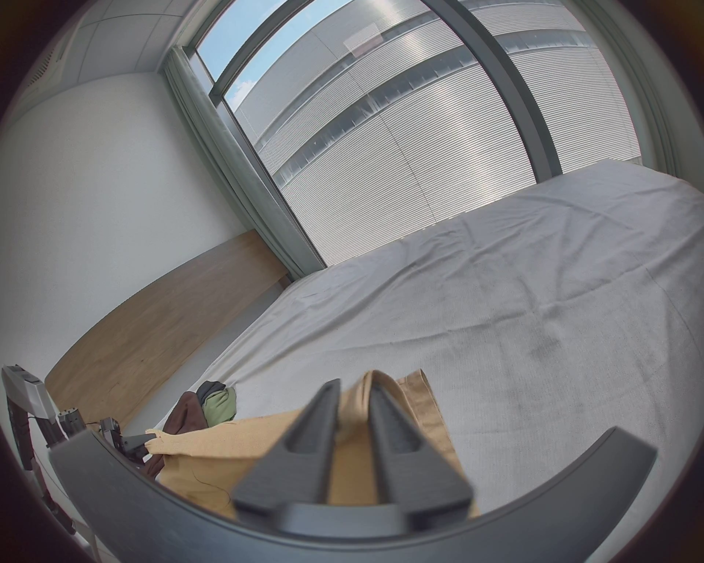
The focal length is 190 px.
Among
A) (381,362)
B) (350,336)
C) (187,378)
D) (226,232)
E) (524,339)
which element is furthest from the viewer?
(226,232)

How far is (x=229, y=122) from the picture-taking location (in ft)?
3.09

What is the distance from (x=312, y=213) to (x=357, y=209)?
0.29 m

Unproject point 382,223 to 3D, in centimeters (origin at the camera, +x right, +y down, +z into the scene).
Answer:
(16.9, -31.4, 99.7)

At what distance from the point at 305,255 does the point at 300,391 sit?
95.8cm

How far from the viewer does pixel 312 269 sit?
1.22 m

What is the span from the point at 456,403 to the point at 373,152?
1.02 meters

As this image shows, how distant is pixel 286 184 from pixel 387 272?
0.93 meters

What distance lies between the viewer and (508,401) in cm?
13.6

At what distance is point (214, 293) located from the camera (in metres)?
0.88

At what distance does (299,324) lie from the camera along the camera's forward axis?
603 mm

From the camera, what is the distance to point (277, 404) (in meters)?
0.32

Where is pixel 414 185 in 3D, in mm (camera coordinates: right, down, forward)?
(308, -473, 846)

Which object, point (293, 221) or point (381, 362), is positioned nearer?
point (381, 362)

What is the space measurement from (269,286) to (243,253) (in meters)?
0.27

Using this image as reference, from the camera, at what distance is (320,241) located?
3.913 ft

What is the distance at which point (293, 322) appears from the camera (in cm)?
63.4

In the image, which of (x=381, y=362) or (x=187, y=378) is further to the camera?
(x=187, y=378)

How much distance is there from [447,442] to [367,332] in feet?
0.83

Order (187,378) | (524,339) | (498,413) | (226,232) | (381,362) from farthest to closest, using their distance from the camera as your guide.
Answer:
(226,232), (187,378), (381,362), (524,339), (498,413)

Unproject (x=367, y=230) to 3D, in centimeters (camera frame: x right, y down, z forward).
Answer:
(8.9, -29.0, 104.2)

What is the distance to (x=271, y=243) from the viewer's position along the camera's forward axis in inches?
46.32

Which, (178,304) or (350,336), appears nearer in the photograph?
(350,336)
